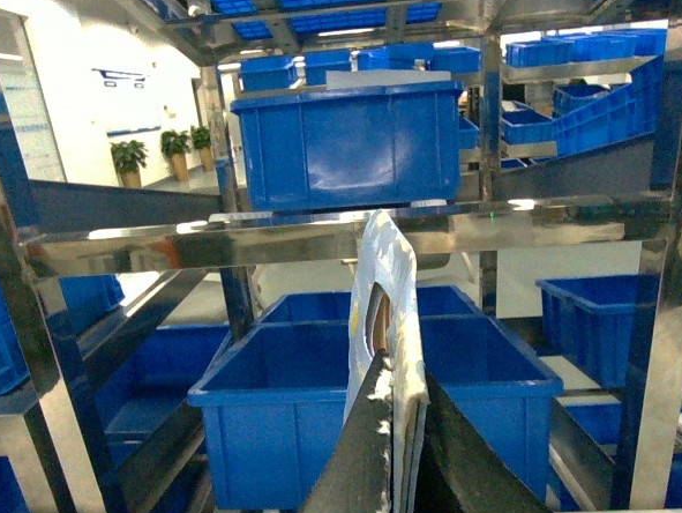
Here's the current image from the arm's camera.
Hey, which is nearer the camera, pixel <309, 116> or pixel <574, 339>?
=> pixel <309, 116>
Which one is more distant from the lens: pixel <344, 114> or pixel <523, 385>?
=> pixel <344, 114>
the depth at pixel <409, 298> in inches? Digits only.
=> 3.8
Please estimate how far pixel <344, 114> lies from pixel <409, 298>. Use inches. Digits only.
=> 24.9
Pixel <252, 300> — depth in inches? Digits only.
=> 49.0
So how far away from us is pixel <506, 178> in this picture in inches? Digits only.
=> 39.4
